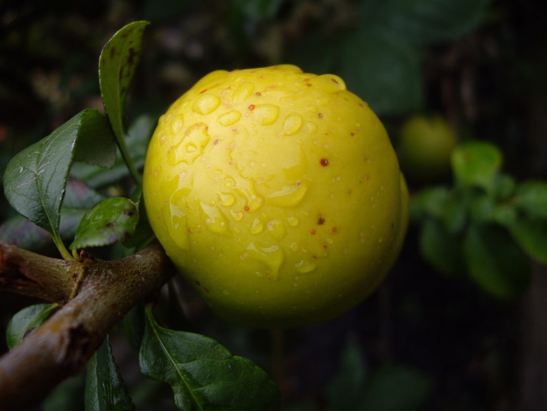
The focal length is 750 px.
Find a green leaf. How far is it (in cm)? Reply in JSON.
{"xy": [120, 79], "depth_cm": 16.8}
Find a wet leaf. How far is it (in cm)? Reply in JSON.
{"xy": [107, 223], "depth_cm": 14.5}
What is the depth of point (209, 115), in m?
0.153
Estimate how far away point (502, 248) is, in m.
0.249
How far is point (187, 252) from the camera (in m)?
0.154
